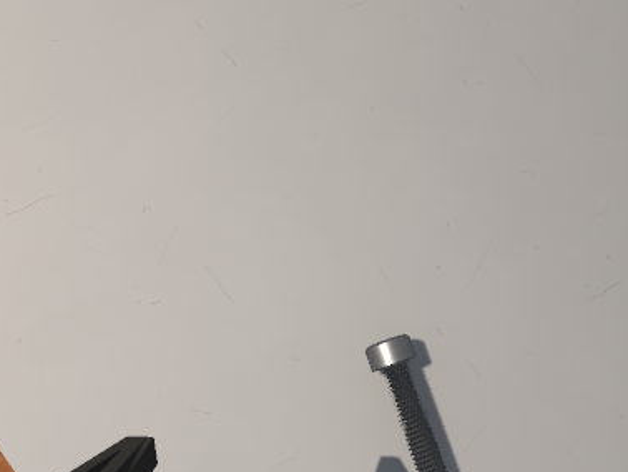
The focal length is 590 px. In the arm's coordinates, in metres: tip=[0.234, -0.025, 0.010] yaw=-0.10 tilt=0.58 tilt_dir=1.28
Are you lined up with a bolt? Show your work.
Bolt: pixel (411, 413)
Going straight down, the gripper lands at: (363, 438)
Offset right in the image ≈ 0.016 m
Offset up in the image ≈ 0.010 m
Image right, in the arm's axes = (cos(yaw), sin(yaw)) = (cos(-0.10), sin(-0.10)) = (0.995, -0.100)
Image up, in the arm's axes = (-sin(yaw), cos(yaw)) = (0.100, 0.995)
Move = offset right × image right + offset up × image up = 0.016 × (0.995, -0.100) + 0.010 × (0.100, 0.995) = (0.017, 0.008) m
Goal = tip + move = (0.234, -0.025) + (0.017, 0.008) = (0.251, -0.017) m
Length of the move = √(0.017² + 0.008²) = 0.019 m
Lined up (within 0.02 m)? 0.019 < 0.02, so yes
